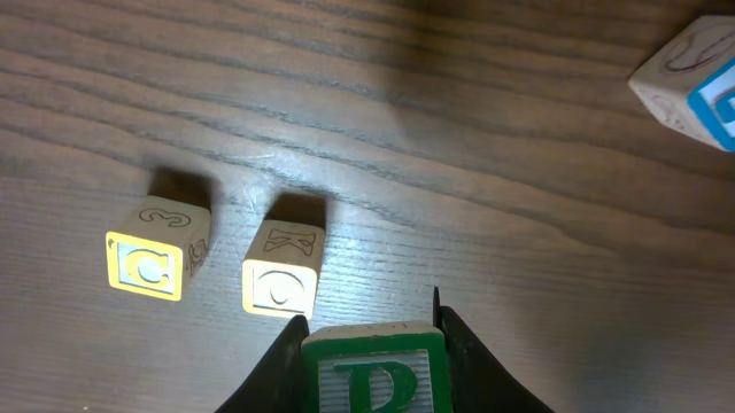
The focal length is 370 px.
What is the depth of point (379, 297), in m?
0.195
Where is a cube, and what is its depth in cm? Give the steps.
Position in the image: (159, 241)
Edges: (144, 294), (167, 200)
Size in pixels = sqrt((167 - 144)^2 + (294 - 200)^2) = 97 px
Actual size: about 4.1 cm
Depth = focal length * actual size / size in pixels = 370 * 4.1 / 97 = 15.6 cm
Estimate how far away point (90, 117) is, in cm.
15.2
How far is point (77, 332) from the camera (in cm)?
21.4
